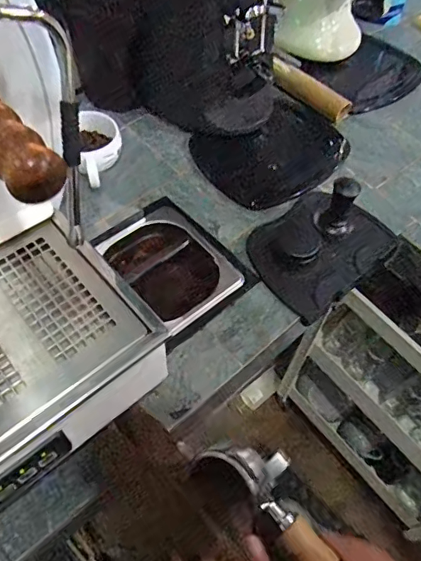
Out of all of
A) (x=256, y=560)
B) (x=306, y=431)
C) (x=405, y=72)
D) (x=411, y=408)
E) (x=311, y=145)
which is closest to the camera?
(x=256, y=560)

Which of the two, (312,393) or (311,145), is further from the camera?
(312,393)

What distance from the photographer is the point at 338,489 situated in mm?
1447

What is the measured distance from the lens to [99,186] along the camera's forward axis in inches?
28.35

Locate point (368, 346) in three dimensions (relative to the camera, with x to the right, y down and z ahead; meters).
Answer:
(0.349, 0.144, 1.060)

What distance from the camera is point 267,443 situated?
1.47 m

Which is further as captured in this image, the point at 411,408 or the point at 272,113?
the point at 411,408

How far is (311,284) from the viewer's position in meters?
0.64

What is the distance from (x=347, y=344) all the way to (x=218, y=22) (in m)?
0.75

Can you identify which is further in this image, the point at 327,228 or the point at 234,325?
the point at 327,228

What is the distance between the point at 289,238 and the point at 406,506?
3.132ft

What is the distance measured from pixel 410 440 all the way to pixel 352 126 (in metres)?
0.68

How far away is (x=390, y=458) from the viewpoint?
1.28m

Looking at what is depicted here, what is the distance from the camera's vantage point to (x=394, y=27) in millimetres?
1032

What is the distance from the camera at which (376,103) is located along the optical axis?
1000 millimetres

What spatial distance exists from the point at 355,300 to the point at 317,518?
2.601 feet

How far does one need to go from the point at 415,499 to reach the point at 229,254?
96.8cm

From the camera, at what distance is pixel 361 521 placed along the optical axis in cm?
142.1

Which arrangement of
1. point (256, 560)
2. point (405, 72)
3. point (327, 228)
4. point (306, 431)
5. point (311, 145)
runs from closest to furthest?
point (256, 560)
point (327, 228)
point (311, 145)
point (405, 72)
point (306, 431)

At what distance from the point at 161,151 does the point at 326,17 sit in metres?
0.44

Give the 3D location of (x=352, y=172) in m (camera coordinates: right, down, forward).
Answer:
(0.232, -0.177, 0.772)

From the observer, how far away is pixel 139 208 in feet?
2.36

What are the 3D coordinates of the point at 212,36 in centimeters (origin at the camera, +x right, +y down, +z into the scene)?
(0.3, -35.8, 68.3)
